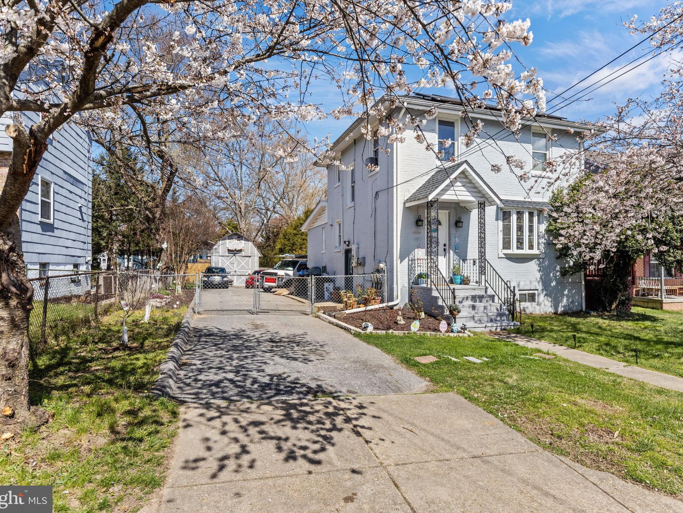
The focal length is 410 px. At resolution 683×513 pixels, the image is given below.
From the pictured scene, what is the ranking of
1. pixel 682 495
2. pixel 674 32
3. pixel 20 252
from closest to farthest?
pixel 682 495 → pixel 20 252 → pixel 674 32

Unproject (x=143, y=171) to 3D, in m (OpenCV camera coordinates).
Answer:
(-5.37, -2.29, 11.41)

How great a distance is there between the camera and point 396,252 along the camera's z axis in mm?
12931

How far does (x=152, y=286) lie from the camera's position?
594 inches

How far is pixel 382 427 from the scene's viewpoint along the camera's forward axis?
14.7 ft

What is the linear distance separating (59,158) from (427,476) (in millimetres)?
14838

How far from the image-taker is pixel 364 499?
310cm

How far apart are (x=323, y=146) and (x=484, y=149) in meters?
8.66

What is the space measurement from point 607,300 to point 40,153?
1624 centimetres

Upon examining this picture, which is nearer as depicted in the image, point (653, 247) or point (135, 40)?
point (135, 40)

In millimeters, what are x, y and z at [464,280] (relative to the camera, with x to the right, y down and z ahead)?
(3819, 735, 12752)

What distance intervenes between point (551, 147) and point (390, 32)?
11.8m

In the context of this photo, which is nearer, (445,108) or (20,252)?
(20,252)

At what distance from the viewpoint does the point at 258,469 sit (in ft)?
11.5

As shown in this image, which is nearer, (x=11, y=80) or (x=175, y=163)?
(x=11, y=80)

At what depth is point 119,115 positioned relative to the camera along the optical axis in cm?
728

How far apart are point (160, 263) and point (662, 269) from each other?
20.8 m

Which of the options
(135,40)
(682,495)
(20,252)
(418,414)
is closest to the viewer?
(682,495)

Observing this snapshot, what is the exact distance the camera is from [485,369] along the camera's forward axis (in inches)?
268

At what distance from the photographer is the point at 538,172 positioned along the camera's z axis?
14.1 metres

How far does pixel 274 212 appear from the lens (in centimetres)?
3836

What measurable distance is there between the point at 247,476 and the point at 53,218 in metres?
12.9

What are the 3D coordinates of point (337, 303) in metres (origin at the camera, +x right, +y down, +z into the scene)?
(-0.14, 1.83, 16.06)
